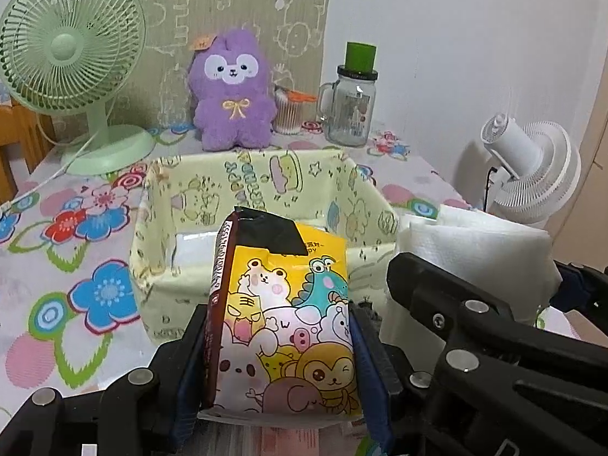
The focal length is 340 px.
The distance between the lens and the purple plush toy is 50.8cm.
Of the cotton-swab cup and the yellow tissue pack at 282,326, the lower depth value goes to the yellow tissue pack.
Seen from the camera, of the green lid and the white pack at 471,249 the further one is the green lid.
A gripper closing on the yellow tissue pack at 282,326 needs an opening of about 4.5cm.
